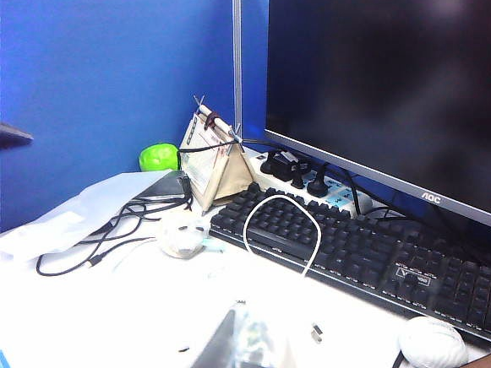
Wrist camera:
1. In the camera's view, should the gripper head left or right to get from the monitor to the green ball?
Left.
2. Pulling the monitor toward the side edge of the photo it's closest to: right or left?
Right.
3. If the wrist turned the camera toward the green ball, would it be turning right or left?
Left.
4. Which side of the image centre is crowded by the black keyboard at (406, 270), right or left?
Right.
